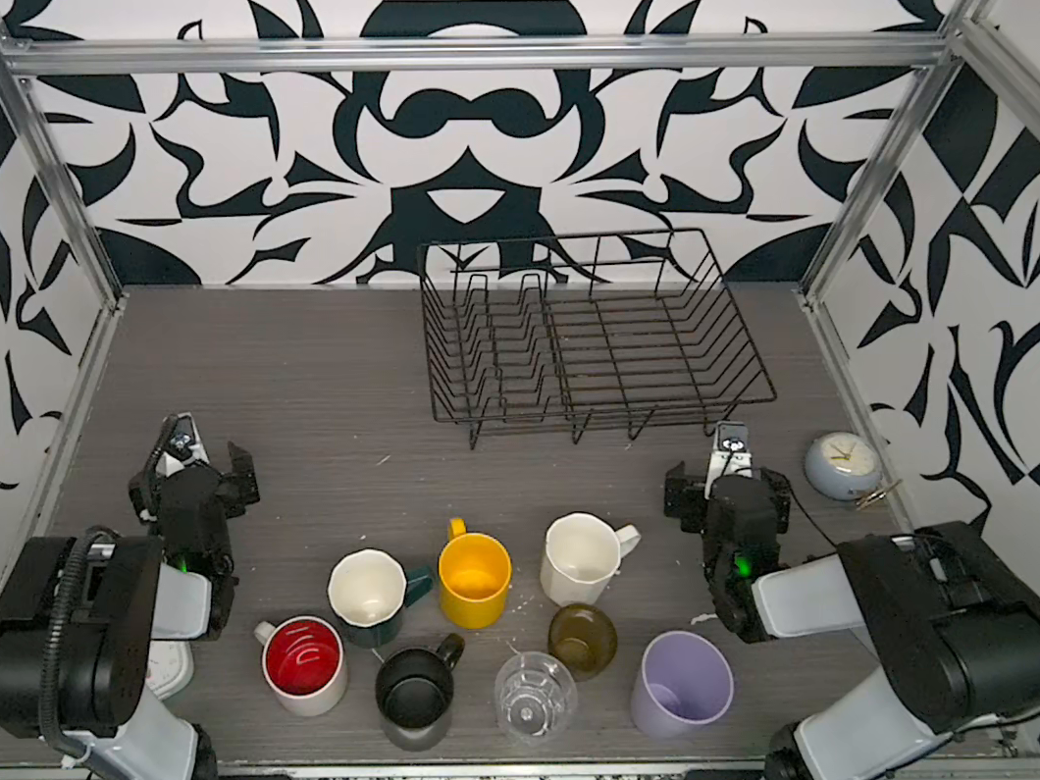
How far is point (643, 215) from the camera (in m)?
1.181
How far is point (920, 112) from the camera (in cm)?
100.2
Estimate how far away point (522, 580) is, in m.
0.917
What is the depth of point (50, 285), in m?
1.120
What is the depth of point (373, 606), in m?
0.882
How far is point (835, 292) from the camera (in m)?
1.245
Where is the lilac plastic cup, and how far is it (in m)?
(689, 684), 0.795 m
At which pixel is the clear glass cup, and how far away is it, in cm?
(537, 693), 83.0 cm
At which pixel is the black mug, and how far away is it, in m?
(415, 688), 0.827 m
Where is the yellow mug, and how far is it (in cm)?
(474, 573), 90.2 cm
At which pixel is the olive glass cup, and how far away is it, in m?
(584, 639), 0.859 m
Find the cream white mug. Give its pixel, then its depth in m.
(582, 552), 0.888 m
